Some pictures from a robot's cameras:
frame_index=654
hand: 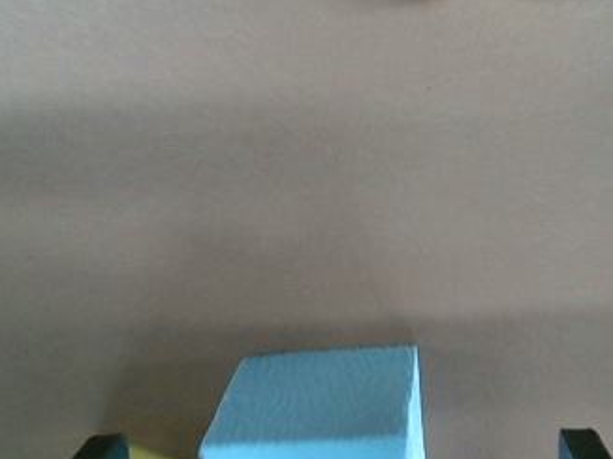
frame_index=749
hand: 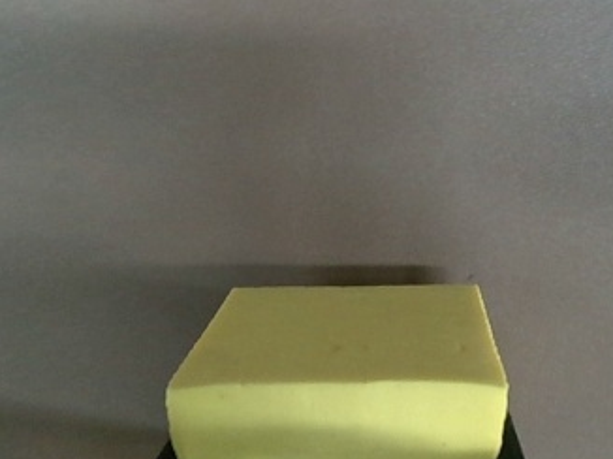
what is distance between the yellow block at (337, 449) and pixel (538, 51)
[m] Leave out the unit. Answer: 0.115
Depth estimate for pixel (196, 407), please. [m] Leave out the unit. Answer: 0.134
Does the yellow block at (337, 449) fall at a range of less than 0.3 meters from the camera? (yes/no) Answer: yes
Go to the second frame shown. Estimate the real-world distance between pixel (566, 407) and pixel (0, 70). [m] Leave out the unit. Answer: 0.187
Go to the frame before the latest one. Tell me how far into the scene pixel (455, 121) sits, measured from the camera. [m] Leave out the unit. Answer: 0.228
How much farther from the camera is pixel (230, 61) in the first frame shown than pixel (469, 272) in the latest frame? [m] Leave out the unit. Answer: 0.033
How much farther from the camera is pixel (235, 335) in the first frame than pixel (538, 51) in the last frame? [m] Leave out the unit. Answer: 0.074
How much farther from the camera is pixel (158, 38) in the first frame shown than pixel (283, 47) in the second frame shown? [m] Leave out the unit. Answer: 0.042
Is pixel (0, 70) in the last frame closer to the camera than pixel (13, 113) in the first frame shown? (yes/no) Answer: yes
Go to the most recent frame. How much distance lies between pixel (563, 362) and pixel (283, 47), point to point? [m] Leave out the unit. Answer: 0.119
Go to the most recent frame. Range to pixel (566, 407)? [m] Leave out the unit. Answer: 0.208
